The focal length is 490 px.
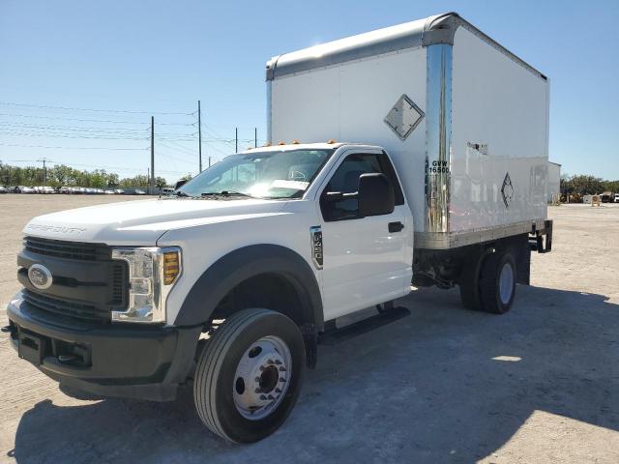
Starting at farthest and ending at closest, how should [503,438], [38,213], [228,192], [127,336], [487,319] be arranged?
[38,213]
[487,319]
[228,192]
[503,438]
[127,336]

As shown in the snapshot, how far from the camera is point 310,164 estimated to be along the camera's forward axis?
4.27 m

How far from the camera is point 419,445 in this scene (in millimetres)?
3184

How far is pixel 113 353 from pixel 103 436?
0.95 m

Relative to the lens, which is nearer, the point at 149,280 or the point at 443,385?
the point at 149,280

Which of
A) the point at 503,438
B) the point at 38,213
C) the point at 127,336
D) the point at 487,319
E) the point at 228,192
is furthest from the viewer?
the point at 38,213

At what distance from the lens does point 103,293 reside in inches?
111

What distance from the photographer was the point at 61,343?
295cm

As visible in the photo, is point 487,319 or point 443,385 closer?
point 443,385

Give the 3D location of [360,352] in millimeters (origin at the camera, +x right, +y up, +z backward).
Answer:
(530, -1256, -5125)

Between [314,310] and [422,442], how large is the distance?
3.85ft

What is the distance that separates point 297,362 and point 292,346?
15cm

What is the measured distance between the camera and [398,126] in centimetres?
513

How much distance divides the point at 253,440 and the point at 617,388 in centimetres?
311

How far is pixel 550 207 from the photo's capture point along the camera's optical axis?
52.3 m

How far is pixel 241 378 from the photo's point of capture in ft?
10.5

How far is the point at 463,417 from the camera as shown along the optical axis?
3592 mm

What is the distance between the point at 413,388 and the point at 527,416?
888mm

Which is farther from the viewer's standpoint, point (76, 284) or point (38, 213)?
point (38, 213)

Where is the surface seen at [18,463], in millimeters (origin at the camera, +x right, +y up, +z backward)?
(-1755, -1398, -2967)

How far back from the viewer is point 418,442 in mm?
3219

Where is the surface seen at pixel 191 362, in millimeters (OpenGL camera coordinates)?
(-696, -771, -2912)

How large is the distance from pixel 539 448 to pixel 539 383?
1.19 m
